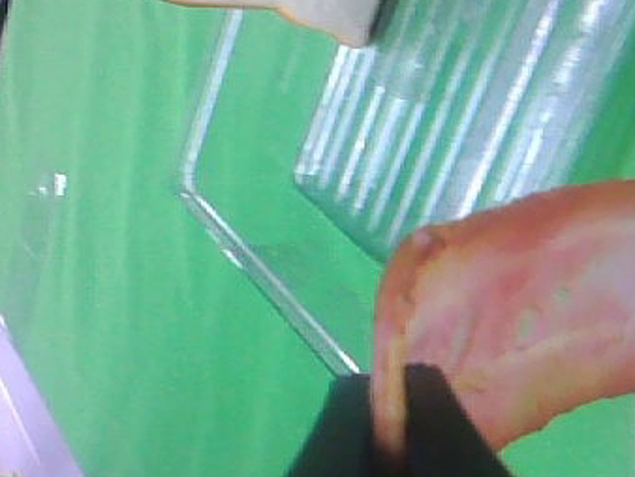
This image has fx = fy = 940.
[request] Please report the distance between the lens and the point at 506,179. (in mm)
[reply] Estimated at 281 mm.
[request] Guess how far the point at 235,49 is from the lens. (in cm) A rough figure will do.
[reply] I'd estimate 33 cm.
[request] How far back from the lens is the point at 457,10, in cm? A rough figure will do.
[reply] It's roughly 30 cm from the lens.
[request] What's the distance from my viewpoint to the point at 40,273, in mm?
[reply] 566 mm from the camera.
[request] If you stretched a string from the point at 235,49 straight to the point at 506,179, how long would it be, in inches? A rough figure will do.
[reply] About 4 in, straight-line.
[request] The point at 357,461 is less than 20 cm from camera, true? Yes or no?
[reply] Yes
